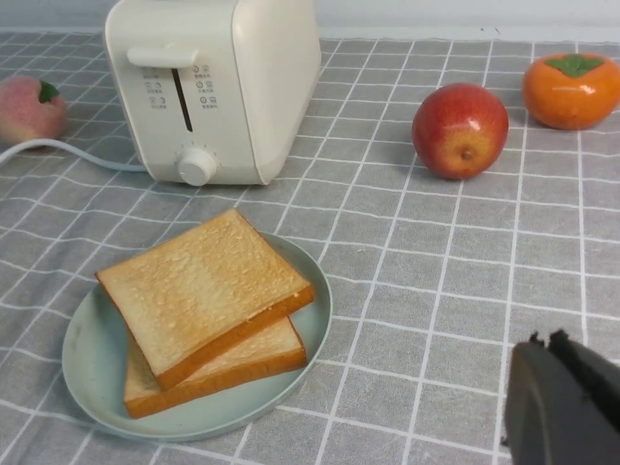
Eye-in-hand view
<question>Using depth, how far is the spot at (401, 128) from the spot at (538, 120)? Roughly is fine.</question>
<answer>Roughly 0.13 meters.</answer>
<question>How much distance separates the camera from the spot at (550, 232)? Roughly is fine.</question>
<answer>That's 0.46 meters.</answer>
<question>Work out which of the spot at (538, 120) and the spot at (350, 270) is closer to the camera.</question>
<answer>Looks like the spot at (350, 270).</answer>
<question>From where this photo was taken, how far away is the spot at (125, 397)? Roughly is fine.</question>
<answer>0.37 meters.</answer>
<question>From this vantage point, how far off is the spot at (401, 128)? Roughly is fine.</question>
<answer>It's about 0.60 meters away.</answer>
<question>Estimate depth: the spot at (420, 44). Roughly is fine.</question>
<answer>0.74 meters, roughly.</answer>
